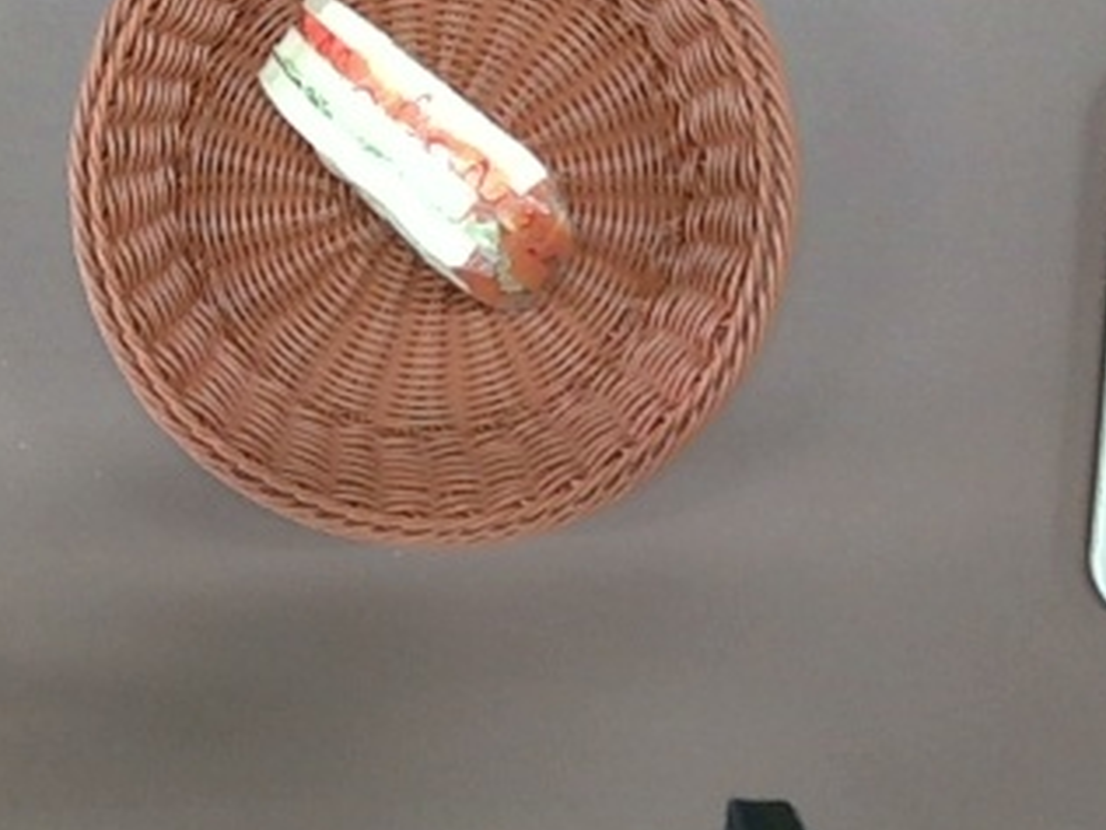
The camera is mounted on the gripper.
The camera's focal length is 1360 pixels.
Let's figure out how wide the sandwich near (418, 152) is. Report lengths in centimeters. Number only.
5.1
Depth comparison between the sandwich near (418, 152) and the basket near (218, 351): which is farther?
basket
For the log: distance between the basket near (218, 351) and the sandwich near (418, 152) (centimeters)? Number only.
15.0
